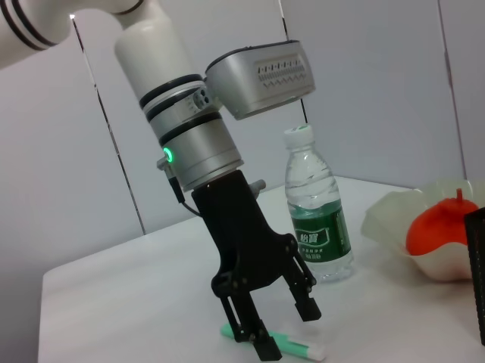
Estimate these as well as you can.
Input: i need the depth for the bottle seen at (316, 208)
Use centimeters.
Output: 50 centimeters
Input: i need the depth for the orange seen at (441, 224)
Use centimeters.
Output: 47 centimeters
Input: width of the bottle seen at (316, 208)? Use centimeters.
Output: 6 centimeters
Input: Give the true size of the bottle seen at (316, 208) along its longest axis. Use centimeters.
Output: 18 centimeters
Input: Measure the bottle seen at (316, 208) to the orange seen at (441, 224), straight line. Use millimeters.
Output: 126 millimeters
